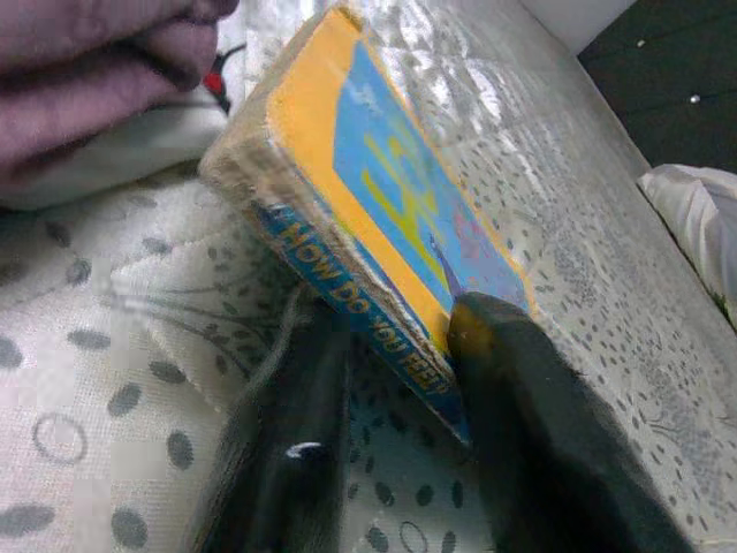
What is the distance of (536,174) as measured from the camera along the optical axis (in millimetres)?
425

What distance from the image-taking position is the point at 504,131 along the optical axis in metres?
0.443

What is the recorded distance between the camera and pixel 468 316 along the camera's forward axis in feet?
0.291

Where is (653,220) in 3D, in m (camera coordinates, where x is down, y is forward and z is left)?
(-0.089, 0.741, -0.450)

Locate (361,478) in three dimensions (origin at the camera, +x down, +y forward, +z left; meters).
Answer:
(0.056, 0.129, 0.003)

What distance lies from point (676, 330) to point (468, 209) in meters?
0.365

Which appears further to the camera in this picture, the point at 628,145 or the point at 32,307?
the point at 628,145

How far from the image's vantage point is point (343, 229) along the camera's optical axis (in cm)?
7.7

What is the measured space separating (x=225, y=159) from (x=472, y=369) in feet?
0.176

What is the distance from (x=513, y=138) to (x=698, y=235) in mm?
587

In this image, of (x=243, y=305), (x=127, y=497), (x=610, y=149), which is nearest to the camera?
(x=127, y=497)

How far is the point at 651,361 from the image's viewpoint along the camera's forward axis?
13.83 inches

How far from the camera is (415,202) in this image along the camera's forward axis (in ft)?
0.453

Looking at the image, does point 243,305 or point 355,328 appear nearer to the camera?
point 355,328

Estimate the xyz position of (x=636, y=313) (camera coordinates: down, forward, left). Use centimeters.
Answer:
(3.2, 39.2, -22.3)

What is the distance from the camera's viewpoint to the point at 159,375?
108 millimetres

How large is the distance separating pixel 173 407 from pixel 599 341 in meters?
0.278

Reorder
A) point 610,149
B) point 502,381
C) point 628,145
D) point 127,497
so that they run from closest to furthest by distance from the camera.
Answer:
point 502,381, point 127,497, point 610,149, point 628,145

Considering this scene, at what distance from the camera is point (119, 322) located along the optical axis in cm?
10.8

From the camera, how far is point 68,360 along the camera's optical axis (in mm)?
98

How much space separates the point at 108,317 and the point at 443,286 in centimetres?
8.0

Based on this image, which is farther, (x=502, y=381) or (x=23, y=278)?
(x=23, y=278)

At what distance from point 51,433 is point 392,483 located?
86mm
